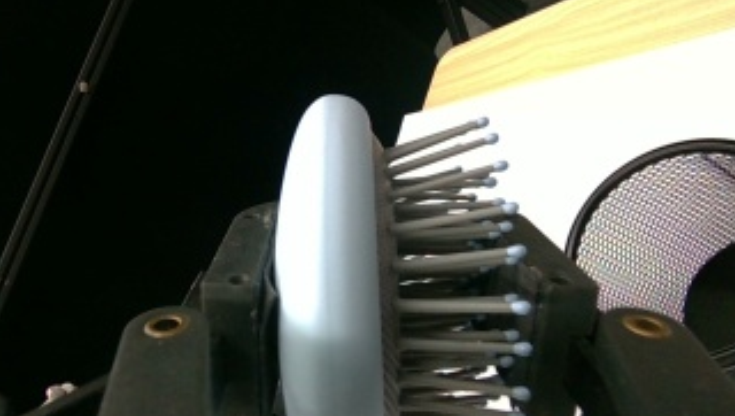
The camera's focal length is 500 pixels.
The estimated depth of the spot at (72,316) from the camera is 101.0 centimetres.
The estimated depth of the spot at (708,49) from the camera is 31.8 centimetres.
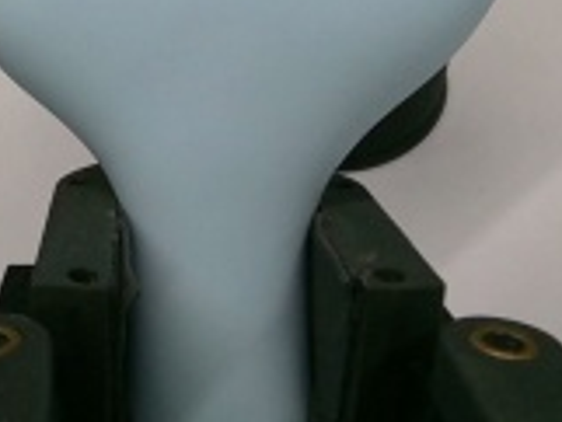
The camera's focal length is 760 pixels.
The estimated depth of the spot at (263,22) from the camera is 7.7 centimetres.
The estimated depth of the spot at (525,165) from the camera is 29.6 centimetres.
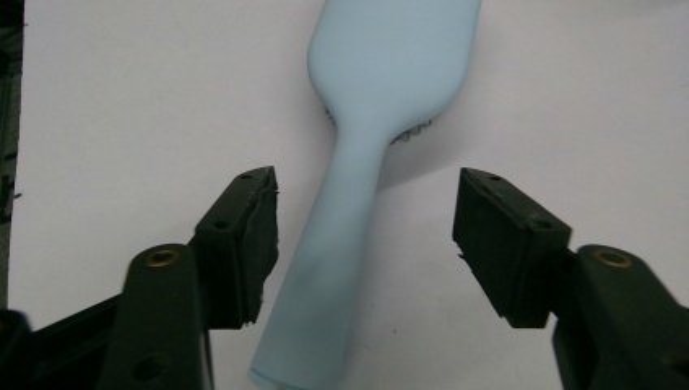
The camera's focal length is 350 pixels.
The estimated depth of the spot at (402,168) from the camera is 17.3 centimetres.
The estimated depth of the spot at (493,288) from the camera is 8.9 centimetres.
